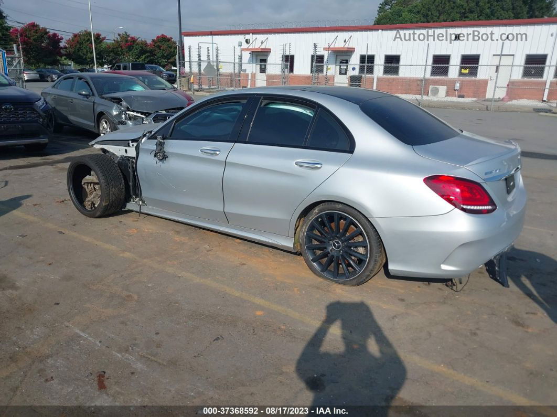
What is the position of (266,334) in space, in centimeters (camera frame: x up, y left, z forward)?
(-95, 9, 338)

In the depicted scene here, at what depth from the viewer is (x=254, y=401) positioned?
8.93ft

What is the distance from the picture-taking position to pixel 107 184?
17.6 feet

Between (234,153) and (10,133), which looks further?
(10,133)

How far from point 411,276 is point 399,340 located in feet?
1.93

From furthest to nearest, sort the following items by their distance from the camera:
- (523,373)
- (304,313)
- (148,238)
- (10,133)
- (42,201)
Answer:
(10,133) → (42,201) → (148,238) → (304,313) → (523,373)

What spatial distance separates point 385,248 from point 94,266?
9.38 feet

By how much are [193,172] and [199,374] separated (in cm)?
233

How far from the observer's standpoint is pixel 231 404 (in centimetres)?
270

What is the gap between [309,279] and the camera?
4.23 meters

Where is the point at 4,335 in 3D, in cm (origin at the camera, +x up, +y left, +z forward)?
(-95, 205, 336)

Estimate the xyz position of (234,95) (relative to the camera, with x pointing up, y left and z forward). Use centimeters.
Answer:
(117, 45, 464)

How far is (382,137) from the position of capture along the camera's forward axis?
12.4ft

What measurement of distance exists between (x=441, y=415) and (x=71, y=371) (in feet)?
7.74

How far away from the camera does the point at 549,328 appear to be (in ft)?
11.3

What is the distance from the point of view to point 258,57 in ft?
118

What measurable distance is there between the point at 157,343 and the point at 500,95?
30.9 metres

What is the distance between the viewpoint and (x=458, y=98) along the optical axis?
29.2m

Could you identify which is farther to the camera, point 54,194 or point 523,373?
point 54,194

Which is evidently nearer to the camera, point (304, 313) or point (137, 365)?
point (137, 365)

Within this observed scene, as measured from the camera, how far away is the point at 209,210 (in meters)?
4.73

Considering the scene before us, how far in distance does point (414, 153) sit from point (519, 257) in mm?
2042

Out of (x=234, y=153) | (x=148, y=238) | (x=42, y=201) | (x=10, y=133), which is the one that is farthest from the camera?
(x=10, y=133)
